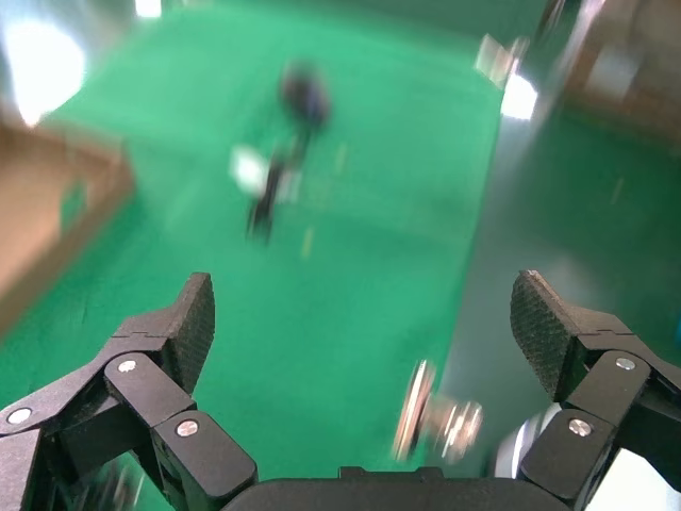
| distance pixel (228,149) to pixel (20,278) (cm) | 22.4 |
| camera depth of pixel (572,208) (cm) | 48.9 |
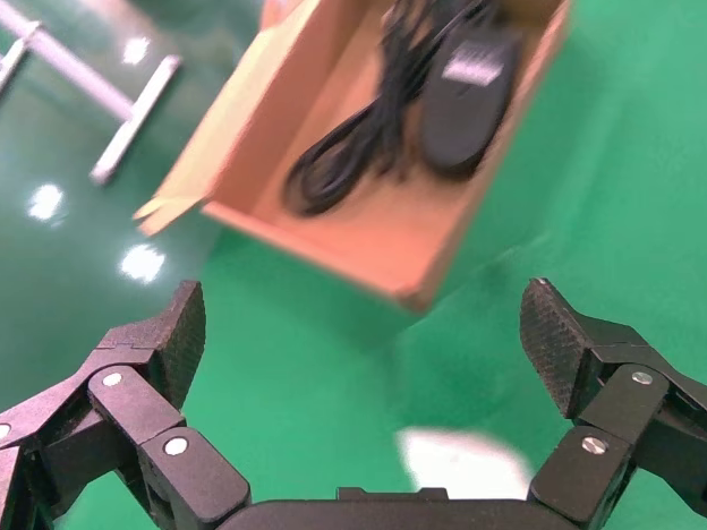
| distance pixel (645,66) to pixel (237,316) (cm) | 33.4 |
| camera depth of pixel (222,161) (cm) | 38.3 |
